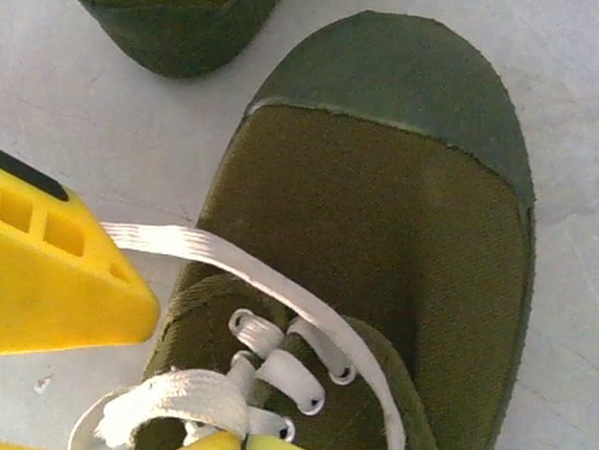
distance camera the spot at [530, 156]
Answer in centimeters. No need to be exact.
approx. 19 cm

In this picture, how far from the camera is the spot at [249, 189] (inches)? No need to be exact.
approx. 7 in

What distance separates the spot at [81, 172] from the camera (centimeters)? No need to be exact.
approx. 23 cm

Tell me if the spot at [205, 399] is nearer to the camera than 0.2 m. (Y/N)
Y

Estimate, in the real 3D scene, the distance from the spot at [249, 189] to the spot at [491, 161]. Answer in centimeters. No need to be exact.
approx. 7 cm

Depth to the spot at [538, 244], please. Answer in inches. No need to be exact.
approx. 7 in

